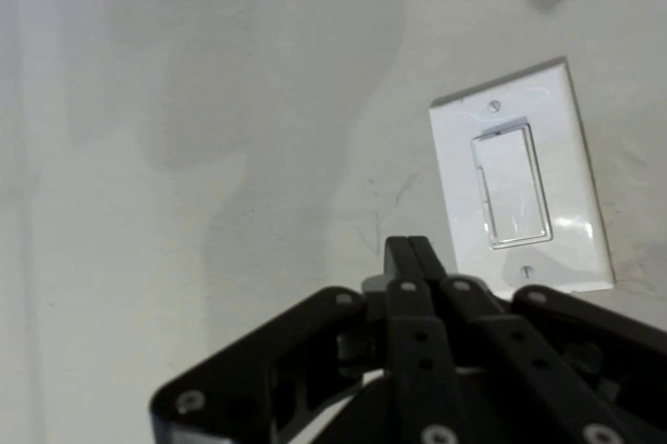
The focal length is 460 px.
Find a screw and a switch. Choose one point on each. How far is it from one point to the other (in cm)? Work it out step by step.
Screw: pixel (600, 431), depth ≈ 7.0 cm
Switch: pixel (511, 190), depth ≈ 26.1 cm
Gap in the image plane ≈ 8.1 cm
Depth gap = 26.1 − 7.0 = 19.1 cm
Total distance = √(gap in the image plane² + depth gap²) = √(8.1² + 19.1²) = 20.7 cm
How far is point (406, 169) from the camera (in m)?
0.30
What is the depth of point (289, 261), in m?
0.35
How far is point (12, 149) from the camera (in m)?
0.54
